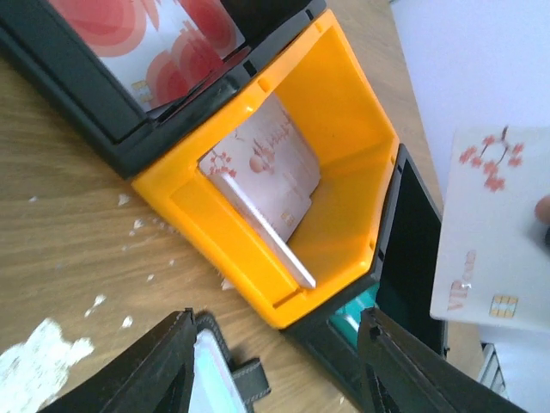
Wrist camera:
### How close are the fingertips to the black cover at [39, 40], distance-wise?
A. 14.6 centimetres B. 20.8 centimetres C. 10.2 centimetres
A

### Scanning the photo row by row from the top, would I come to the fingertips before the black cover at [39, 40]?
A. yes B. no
B

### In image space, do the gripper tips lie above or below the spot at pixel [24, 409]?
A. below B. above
B

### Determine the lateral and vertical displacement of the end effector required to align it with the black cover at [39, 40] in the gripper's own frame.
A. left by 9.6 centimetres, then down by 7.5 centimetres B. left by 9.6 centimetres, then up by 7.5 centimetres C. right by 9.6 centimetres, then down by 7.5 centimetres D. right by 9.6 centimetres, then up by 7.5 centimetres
B

